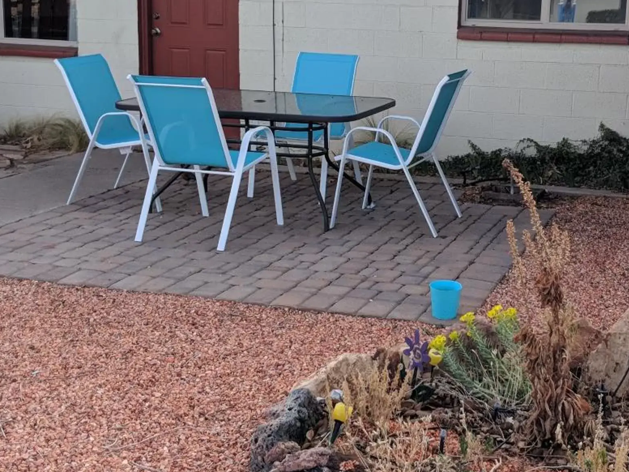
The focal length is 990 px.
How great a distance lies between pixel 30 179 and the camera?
24.3 ft

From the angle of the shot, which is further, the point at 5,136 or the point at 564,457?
the point at 5,136

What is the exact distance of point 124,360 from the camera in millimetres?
3921

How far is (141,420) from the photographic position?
336 cm

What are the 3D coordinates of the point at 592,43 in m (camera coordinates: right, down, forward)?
(2.09, -1.45, 7.23)

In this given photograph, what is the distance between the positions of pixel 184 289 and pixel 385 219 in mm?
1760

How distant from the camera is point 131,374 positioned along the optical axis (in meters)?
3.78

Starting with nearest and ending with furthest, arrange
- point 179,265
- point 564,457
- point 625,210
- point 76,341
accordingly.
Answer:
1. point 564,457
2. point 76,341
3. point 179,265
4. point 625,210

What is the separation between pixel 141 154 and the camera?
856cm

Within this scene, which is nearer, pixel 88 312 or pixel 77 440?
pixel 77 440

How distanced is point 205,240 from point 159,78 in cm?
95

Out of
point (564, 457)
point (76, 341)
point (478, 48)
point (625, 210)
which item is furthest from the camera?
point (478, 48)

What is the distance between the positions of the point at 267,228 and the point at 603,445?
3533 mm

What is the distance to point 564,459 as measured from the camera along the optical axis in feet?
9.28

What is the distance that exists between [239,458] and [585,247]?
3070mm

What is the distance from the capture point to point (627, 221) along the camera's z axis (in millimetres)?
6085

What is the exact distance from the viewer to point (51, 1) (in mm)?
9107

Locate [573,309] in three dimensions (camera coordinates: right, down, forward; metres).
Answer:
(0.84, 0.24, 3.17)

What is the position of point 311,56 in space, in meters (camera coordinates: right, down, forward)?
(-0.02, -1.32, 7.26)

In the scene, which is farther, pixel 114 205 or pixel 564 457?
pixel 114 205

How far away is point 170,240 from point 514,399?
9.83 feet

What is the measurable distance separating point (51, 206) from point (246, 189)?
130 cm

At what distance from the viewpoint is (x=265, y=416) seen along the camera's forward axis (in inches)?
124
